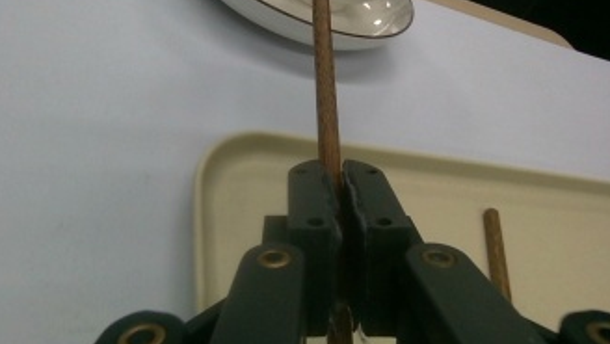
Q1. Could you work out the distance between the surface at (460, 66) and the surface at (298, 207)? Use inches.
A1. Around 12 inches.

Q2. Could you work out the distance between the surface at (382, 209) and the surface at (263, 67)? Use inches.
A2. Around 7 inches.

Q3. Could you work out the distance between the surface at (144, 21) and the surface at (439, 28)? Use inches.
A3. Around 11 inches.

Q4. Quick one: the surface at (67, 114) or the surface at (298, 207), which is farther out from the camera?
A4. The surface at (67, 114) is further.

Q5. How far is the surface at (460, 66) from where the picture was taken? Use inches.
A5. The camera is 14 inches from the surface at (460, 66).

